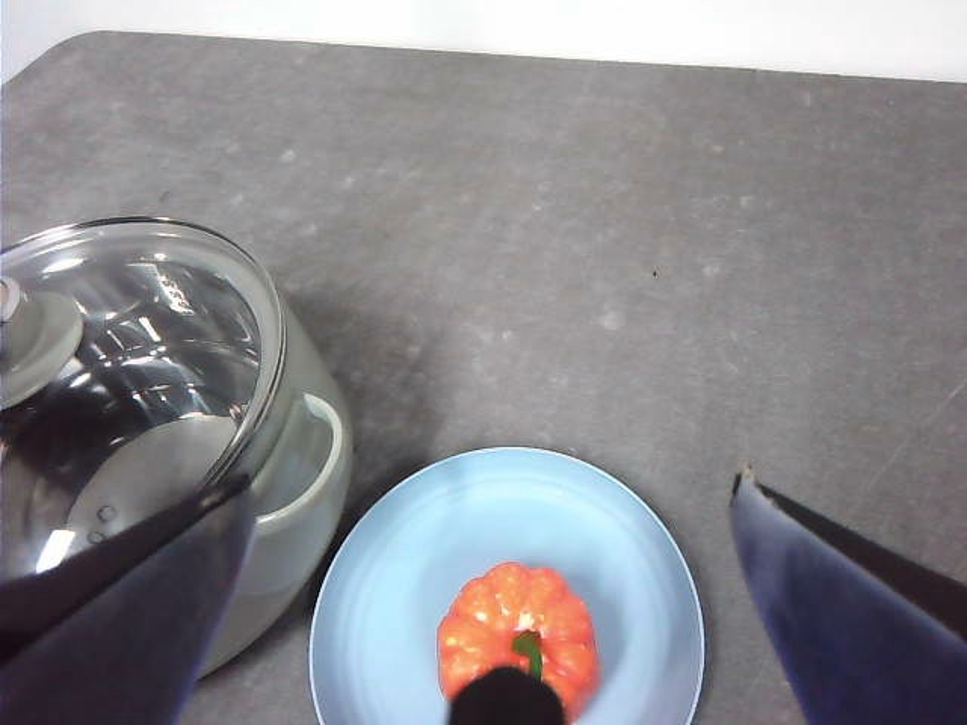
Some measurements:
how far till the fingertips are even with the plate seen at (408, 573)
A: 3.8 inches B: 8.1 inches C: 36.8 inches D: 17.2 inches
B: 8.1 inches

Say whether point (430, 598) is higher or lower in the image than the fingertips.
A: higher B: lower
B: lower

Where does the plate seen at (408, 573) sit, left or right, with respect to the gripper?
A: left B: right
A: left

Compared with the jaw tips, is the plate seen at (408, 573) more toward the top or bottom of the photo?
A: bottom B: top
A: bottom

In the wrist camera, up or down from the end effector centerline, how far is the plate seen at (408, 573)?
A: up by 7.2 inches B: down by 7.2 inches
B: down by 7.2 inches

